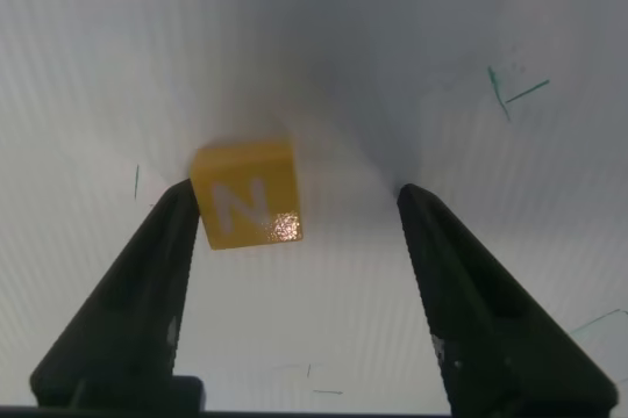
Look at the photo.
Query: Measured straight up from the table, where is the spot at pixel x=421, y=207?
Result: 1.8 cm
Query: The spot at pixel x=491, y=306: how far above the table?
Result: 5.3 cm
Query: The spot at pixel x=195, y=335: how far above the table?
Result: 0.0 cm
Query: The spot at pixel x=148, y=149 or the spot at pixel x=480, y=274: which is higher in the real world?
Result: the spot at pixel x=480, y=274
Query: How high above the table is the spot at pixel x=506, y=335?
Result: 6.0 cm
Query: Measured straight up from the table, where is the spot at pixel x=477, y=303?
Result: 5.2 cm
